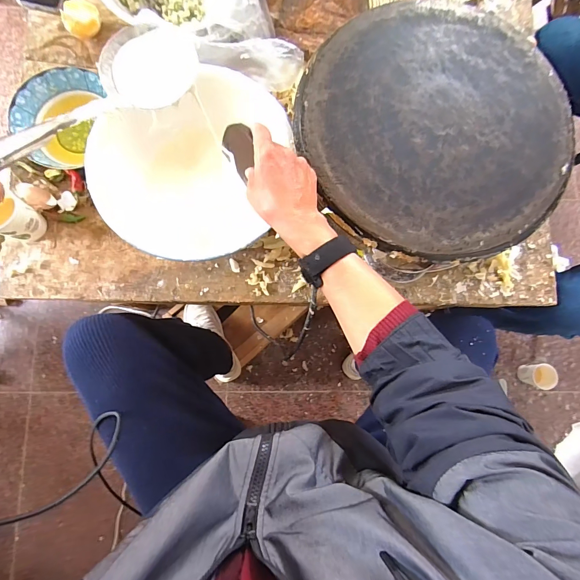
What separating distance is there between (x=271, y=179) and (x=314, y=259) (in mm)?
100

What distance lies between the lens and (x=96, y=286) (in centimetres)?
56.1

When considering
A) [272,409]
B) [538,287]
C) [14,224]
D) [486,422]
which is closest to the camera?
[486,422]

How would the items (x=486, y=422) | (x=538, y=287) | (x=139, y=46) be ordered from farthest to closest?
(x=538, y=287) > (x=139, y=46) > (x=486, y=422)

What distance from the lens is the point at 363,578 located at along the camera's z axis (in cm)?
20.0

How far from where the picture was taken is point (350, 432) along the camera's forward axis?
37.6cm

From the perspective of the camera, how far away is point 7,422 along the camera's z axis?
976 mm

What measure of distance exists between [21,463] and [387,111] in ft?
4.113

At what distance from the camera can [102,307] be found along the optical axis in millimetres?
1022

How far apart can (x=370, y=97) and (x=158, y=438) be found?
1.748ft

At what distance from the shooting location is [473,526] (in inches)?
7.18

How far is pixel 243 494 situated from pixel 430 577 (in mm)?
172

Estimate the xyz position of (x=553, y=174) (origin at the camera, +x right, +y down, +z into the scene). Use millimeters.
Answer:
(344, -150, 435)

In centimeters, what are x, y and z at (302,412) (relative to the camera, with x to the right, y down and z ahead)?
(3.8, 36.8, 99.9)

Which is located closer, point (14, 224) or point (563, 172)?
point (563, 172)

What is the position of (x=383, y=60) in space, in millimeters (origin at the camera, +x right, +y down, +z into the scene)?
(126, -308, 458)

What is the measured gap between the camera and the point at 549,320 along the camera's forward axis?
2.007 ft

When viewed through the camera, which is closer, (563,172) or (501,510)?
(501,510)

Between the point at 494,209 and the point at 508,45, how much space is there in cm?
24.1

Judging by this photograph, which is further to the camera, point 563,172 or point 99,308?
point 99,308

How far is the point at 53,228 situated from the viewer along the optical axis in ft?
1.884

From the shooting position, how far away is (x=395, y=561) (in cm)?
19.5

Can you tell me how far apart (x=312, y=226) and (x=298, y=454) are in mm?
228
